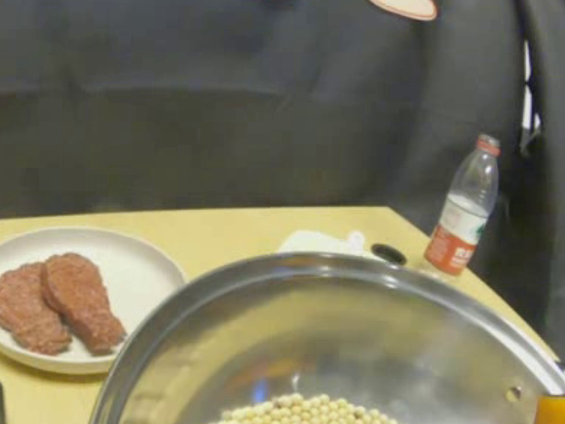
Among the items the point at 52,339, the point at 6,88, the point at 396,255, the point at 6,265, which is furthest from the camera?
the point at 396,255

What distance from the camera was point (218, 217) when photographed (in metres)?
0.683

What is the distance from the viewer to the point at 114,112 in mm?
587

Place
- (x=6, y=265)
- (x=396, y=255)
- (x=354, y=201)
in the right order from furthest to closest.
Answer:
(x=354, y=201) > (x=396, y=255) > (x=6, y=265)

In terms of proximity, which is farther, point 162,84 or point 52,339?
point 162,84

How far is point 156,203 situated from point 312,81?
34.7 centimetres

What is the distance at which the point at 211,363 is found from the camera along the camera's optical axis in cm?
20.6

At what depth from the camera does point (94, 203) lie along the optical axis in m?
0.627

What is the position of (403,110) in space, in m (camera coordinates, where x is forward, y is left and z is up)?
(0.902, -0.265, 0.225)

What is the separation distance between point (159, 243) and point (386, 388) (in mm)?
381

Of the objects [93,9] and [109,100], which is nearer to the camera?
[93,9]

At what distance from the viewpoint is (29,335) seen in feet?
1.076

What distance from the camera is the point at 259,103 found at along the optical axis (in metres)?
0.709

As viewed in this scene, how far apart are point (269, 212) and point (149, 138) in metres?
0.234

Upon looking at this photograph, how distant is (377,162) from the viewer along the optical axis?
36.20 inches

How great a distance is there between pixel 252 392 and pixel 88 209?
49.1 cm

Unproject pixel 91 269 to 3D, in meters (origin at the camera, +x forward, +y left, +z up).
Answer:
(0.436, 0.193, -0.067)

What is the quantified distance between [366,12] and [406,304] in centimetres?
66.5

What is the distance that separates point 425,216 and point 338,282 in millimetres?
901

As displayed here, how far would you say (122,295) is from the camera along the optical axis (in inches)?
17.16

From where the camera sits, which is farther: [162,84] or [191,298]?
[162,84]

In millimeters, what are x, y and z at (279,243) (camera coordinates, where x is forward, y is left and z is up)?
(655, 4, -49)

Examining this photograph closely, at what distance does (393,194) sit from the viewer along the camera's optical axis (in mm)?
992
